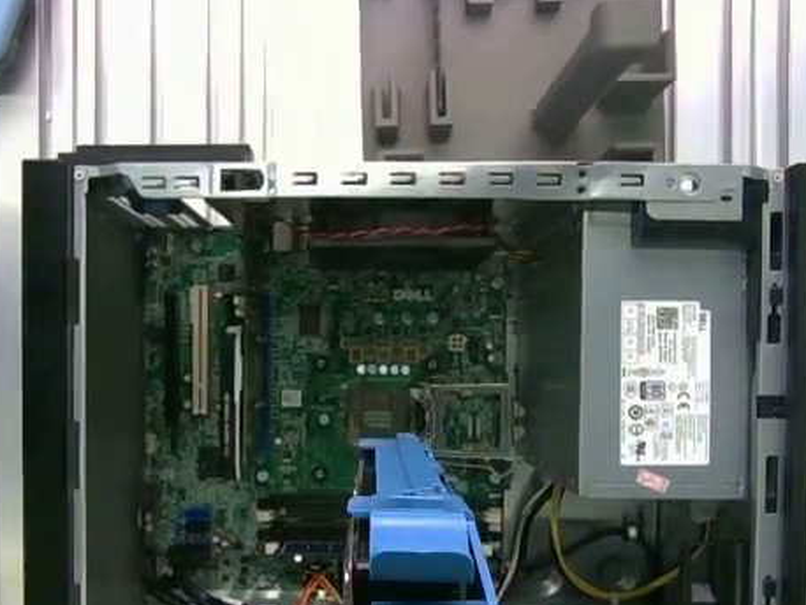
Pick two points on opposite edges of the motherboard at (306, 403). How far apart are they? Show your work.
Actual size ≈ 24.5 cm
Endpoints: (147, 402), (515, 405)
Size in the image = √((515 - 147)² + (405 - 402)²) = 368 px
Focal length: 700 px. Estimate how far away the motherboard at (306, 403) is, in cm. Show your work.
Depth = focal length · actual size / size in the image = 700 · 24.5 / 368 = 46.6 cm
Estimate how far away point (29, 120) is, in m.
0.492
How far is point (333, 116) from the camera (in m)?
0.488
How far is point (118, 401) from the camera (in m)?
0.404
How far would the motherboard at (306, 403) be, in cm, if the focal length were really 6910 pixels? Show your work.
Depth = focal length · actual size / size in the image = 6910 · 24.5 / 368 = 460.0 cm
